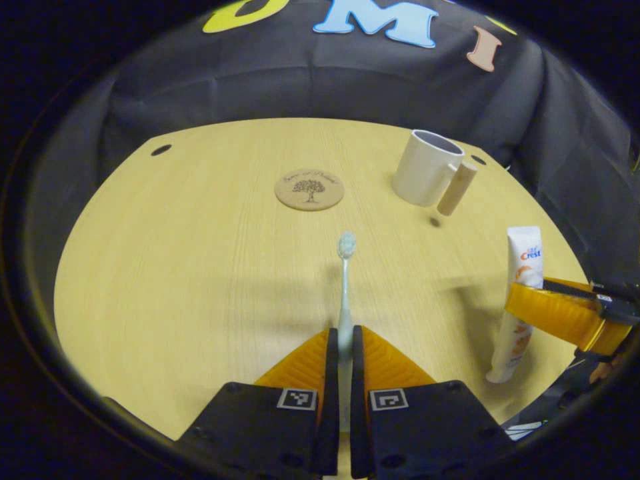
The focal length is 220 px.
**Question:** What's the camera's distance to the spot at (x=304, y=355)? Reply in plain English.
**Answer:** 10.4 cm or so.

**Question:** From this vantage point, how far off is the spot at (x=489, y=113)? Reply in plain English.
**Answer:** It's roughly 43.9 cm from the lens.

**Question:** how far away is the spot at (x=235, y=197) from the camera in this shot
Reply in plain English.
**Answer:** Approximately 25.4 cm.

